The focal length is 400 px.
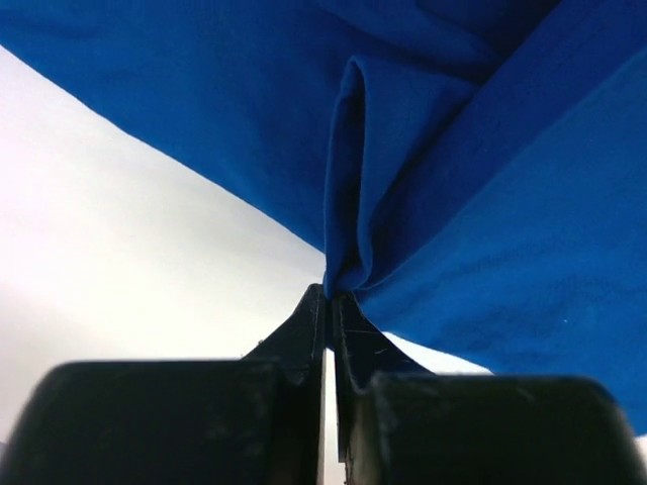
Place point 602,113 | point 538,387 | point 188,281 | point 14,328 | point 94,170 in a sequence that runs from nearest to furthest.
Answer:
point 538,387 → point 602,113 → point 94,170 → point 188,281 → point 14,328

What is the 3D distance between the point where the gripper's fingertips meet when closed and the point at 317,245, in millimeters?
25

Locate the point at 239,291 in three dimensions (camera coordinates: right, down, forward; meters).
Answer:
(-0.047, 0.026, 0.209)

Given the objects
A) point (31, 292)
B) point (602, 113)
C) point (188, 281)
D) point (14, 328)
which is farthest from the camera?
point (14, 328)

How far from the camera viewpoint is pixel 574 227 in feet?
0.434

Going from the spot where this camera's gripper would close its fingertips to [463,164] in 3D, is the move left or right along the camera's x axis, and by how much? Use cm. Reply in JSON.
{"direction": "right", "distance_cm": 4.0}

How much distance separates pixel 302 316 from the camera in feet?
0.353

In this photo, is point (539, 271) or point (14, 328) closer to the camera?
point (539, 271)

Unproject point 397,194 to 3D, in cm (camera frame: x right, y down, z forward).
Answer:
(2.3, -1.6, 13.2)

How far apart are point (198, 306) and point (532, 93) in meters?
0.191

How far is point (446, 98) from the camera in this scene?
0.117 metres

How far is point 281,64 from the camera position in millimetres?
130

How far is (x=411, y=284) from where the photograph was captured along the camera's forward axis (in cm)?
15.1

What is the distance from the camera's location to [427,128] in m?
0.120

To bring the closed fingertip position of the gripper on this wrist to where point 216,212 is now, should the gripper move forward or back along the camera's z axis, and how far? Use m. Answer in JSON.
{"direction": "forward", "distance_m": 0.033}

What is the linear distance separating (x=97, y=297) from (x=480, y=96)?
24.2 centimetres

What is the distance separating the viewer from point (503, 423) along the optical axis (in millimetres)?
31

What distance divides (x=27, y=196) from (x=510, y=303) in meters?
0.243

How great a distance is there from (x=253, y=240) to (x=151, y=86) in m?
0.077

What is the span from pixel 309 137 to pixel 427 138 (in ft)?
0.137

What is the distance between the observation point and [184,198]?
183mm

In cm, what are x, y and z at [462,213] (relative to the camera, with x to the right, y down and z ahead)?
(4.2, -0.9, 12.4)

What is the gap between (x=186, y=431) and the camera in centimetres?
3.1

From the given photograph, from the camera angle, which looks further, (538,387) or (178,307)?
(178,307)

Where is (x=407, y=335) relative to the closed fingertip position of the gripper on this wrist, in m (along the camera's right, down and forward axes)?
(0.033, 0.021, 0.021)

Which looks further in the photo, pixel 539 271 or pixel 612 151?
pixel 539 271

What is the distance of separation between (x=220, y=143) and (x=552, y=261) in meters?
0.130
